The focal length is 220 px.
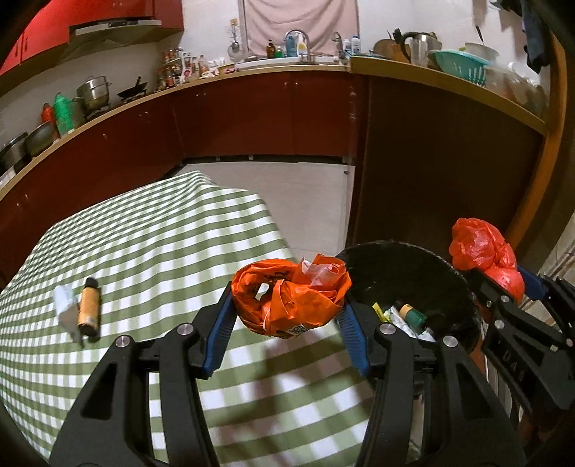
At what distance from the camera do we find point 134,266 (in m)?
0.21

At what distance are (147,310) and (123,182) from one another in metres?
1.47

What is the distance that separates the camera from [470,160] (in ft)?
1.26

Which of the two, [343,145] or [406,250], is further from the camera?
[343,145]

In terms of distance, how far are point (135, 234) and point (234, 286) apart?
250mm

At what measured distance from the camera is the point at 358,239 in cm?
65.0

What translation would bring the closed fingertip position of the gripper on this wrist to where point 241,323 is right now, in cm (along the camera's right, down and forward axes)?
(-3.7, 3.7, 3.0)

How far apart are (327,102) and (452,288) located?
1.44 m

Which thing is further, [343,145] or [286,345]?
[343,145]

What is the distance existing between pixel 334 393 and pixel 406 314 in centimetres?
22.9

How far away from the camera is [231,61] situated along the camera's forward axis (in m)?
1.59

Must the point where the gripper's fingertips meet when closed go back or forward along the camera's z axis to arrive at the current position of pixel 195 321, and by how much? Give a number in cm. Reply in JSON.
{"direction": "back", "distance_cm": 5.1}

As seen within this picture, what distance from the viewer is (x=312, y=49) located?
146.0 centimetres

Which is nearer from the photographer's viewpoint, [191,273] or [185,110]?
[191,273]

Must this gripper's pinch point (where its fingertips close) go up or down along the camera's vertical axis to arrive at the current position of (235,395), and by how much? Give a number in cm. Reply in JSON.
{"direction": "down", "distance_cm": 7.7}

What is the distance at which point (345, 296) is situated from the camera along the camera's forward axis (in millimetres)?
100

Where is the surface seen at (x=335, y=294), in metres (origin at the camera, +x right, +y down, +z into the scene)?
(0.022, 0.029, 0.098)

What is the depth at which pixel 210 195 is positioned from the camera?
301 mm

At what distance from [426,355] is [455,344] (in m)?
0.01

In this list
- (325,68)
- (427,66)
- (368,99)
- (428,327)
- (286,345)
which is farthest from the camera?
(325,68)

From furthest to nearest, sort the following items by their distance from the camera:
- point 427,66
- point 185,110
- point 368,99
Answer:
point 185,110, point 427,66, point 368,99

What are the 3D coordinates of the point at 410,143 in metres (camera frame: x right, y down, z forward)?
(0.275, -0.200, 0.417)

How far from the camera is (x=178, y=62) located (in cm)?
148.3

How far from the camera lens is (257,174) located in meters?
1.61

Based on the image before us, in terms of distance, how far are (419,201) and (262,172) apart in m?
1.28

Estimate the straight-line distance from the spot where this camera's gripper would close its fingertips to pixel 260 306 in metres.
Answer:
0.03

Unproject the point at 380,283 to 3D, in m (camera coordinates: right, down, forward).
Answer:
(0.146, 0.082, 0.325)
